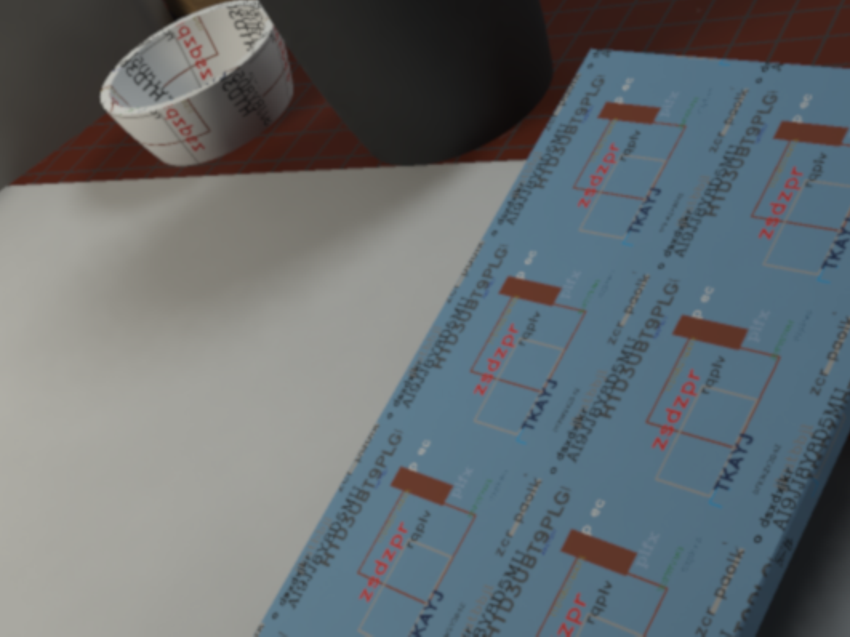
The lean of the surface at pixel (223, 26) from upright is 11°.
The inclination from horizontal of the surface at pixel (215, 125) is 75°.
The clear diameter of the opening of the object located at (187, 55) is 6.8 cm.
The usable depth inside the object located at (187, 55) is 2.7 cm.
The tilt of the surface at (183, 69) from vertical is 15°.
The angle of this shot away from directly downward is 56°.
